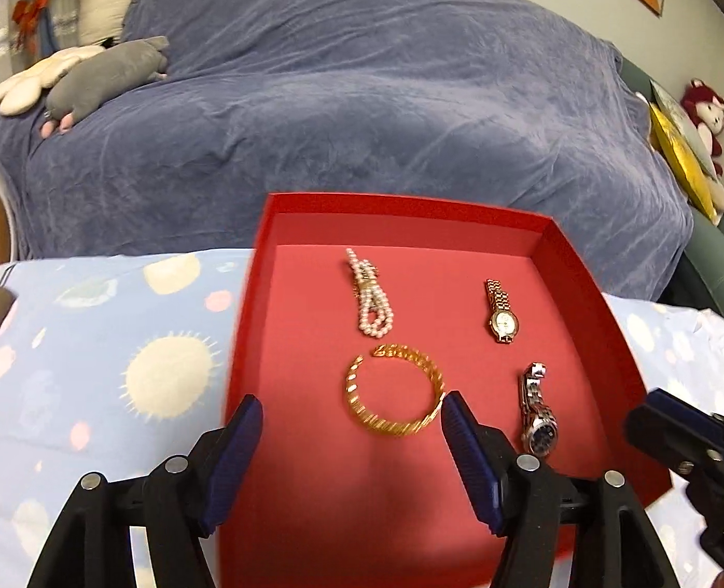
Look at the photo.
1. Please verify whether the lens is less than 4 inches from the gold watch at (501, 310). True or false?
False
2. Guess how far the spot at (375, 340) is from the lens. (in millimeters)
About 203 millimeters
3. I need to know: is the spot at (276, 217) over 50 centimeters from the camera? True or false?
False
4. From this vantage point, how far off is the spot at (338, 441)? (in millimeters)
About 159 millimeters
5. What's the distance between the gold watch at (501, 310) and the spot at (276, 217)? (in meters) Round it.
About 0.18 meters
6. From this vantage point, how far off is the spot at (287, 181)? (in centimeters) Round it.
About 60 centimeters
